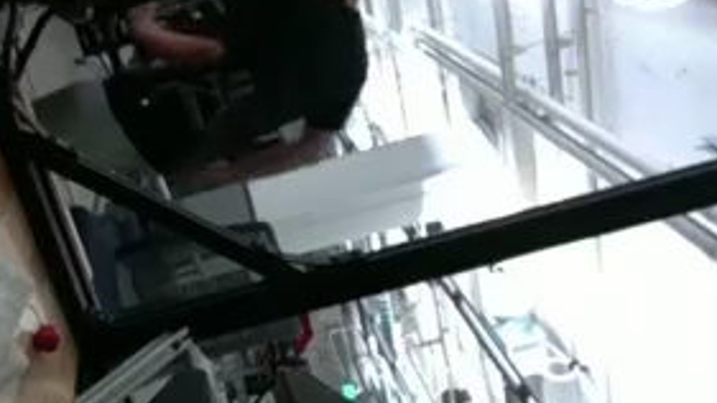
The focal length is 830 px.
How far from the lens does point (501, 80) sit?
4.399 m

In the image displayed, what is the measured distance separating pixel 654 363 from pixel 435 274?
11.269ft

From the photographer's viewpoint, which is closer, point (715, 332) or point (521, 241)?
point (521, 241)

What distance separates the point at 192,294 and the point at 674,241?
3159mm

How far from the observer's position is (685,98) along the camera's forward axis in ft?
11.222

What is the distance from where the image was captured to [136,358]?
787mm

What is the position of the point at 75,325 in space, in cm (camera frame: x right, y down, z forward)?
(-28.1, 12.3, 78.7)

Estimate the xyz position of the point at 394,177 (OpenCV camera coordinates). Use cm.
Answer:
(16.9, -12.4, 460.8)

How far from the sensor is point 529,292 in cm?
482.5

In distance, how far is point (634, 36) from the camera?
143.80 inches

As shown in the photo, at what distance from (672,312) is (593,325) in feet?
2.072

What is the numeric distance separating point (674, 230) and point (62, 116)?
3.286m

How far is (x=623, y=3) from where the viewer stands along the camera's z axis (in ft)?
11.359

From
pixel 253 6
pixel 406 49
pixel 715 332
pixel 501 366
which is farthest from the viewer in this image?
pixel 406 49

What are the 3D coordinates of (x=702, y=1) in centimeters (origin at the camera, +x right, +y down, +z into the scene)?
(116.0, -68.4, 323.9)

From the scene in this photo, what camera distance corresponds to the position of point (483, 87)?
14.981ft

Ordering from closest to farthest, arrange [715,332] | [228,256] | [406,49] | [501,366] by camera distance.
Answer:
[228,256]
[715,332]
[501,366]
[406,49]

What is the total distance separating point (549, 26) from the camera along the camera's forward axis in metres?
4.027

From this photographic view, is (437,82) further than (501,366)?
Yes

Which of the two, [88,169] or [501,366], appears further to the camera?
[501,366]

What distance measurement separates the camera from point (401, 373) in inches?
180.56

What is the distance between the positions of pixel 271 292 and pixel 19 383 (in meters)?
0.285

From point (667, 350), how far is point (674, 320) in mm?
182
